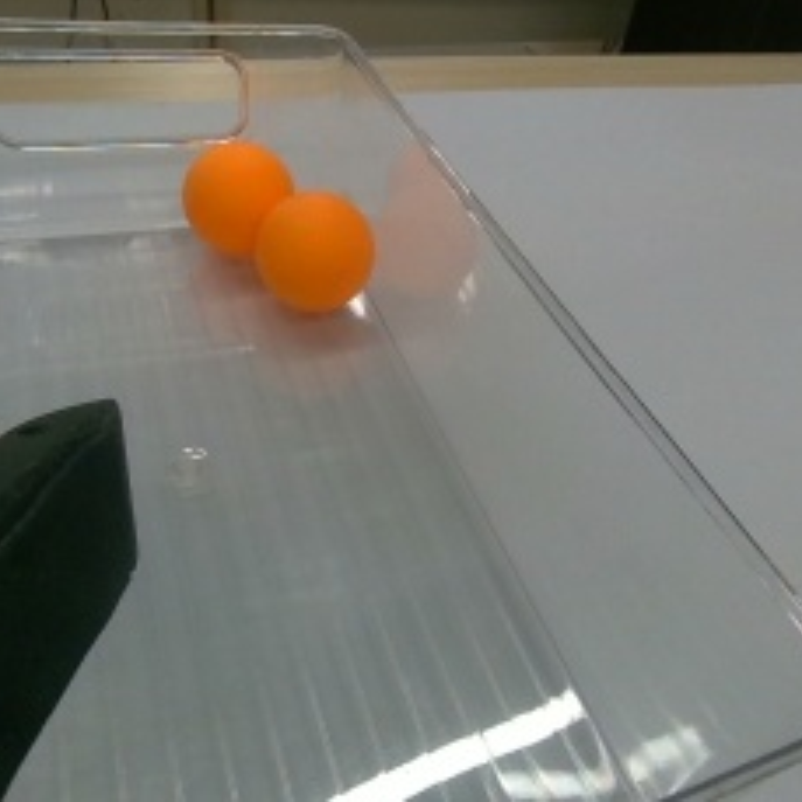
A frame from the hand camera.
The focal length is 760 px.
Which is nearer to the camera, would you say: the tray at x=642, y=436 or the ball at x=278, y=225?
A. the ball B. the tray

B. the tray

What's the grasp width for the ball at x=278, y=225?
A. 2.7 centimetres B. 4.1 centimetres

B. 4.1 centimetres

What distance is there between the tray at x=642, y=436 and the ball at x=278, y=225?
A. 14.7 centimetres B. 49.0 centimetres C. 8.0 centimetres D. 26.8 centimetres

A. 14.7 centimetres

